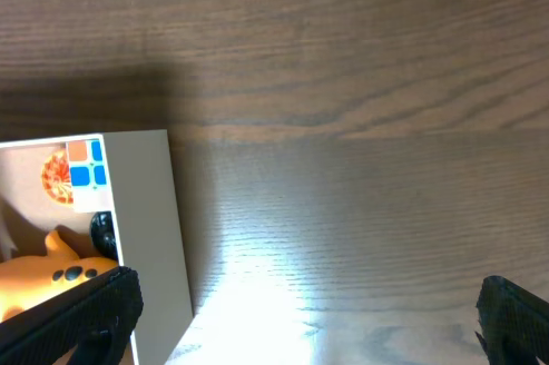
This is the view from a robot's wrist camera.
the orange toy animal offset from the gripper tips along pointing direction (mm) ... 151
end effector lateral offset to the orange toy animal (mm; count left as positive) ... 247
